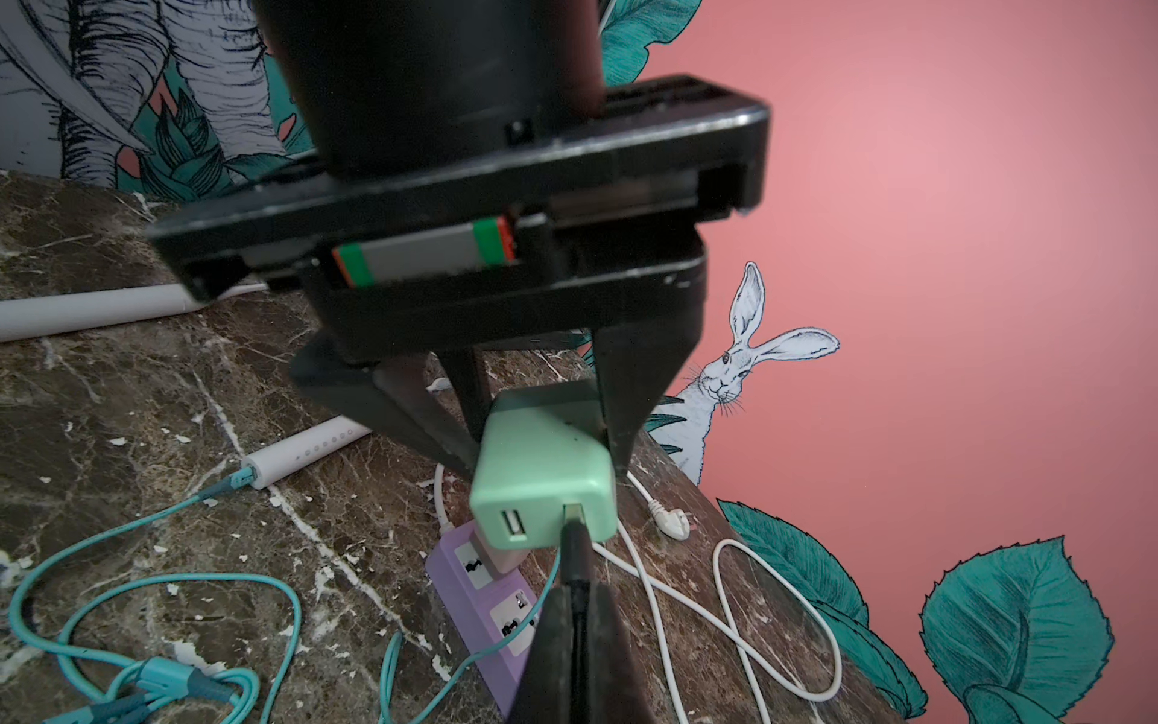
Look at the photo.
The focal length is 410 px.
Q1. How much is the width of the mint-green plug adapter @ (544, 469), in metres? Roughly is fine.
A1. 0.04m

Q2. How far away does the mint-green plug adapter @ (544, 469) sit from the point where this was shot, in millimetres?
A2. 108mm

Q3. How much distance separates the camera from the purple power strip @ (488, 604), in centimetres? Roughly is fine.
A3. 29cm

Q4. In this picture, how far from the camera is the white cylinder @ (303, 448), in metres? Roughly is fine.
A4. 0.31m

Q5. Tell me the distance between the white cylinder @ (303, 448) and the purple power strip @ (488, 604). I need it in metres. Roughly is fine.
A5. 0.18m

